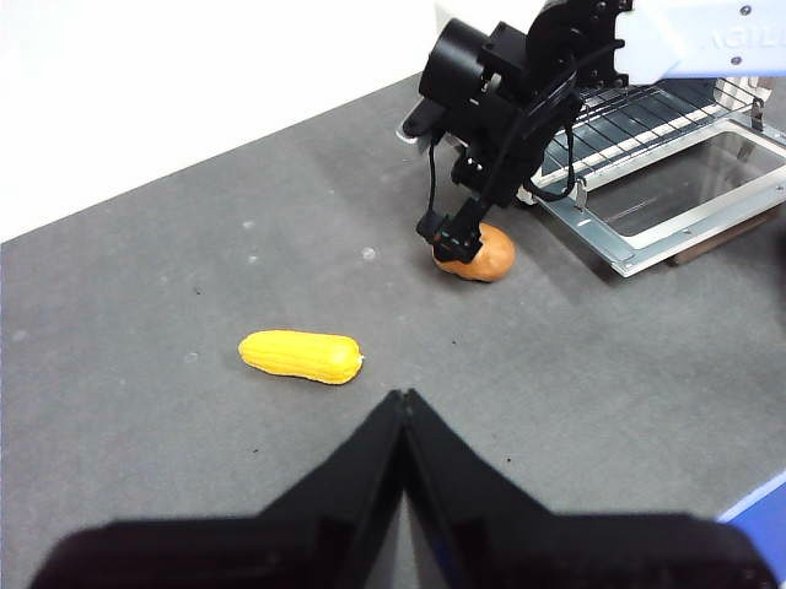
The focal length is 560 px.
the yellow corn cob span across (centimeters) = 4
